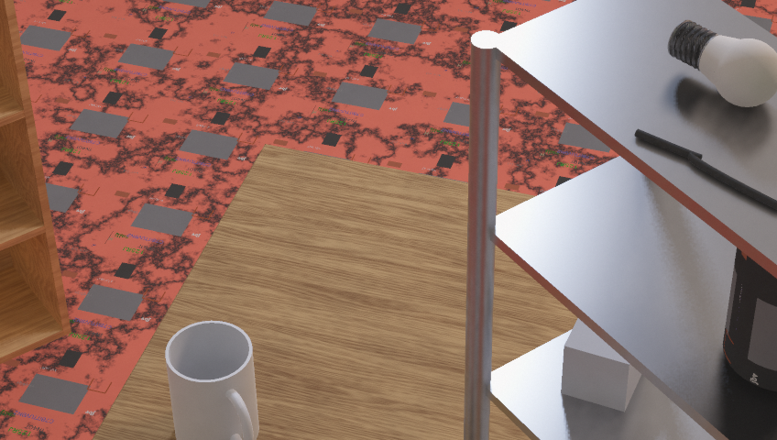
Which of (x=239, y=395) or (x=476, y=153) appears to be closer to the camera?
(x=476, y=153)

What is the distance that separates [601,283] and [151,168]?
6.710 feet

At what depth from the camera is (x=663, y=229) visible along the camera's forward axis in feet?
4.29

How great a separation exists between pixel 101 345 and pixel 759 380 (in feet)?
6.09

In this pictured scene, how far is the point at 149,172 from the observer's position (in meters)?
3.22

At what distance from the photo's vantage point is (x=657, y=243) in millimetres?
1298

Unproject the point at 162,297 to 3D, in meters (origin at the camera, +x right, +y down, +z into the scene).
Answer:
(-0.361, 0.124, 2.986)

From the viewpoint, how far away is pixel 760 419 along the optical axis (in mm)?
1172

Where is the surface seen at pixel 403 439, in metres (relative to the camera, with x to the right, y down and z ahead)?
(0.015, 0.212, 1.810)

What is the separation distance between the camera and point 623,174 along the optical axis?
4.443ft

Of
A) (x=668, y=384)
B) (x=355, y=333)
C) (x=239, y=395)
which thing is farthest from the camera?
(x=355, y=333)

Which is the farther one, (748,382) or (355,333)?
(355,333)

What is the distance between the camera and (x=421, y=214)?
2061mm

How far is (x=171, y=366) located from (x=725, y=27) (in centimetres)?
71.7

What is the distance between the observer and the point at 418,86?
339.8 centimetres

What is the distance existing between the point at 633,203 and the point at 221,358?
1.988 feet

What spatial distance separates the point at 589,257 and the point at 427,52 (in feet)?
7.27

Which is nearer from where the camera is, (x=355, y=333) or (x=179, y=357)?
(x=179, y=357)

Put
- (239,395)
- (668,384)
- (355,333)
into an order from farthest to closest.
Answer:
1. (355,333)
2. (239,395)
3. (668,384)

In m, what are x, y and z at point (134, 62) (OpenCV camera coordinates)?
(-0.471, -0.291, 3.465)

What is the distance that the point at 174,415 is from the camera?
5.855 ft

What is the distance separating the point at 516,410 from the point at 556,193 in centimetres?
17.2

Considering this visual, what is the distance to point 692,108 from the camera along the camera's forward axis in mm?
1155
